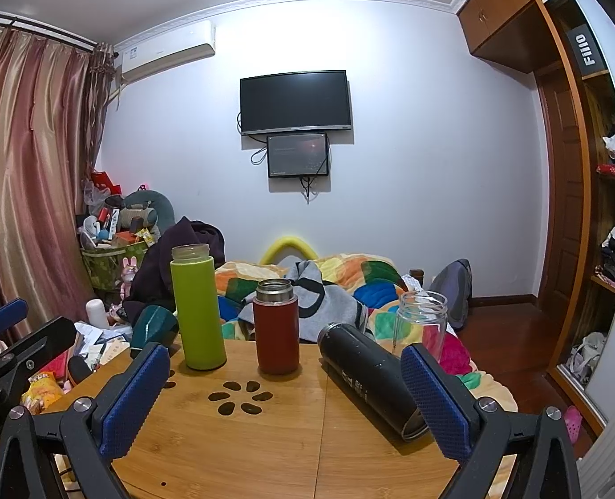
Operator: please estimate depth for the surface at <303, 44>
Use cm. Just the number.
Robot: 164.2
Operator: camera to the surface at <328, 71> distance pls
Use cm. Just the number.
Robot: 163.6
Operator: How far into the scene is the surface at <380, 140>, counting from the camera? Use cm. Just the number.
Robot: 176.9
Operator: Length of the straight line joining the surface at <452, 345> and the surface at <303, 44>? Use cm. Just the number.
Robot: 209.3
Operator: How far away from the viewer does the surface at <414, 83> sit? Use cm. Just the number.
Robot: 165.4
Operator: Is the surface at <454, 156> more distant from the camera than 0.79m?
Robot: Yep.
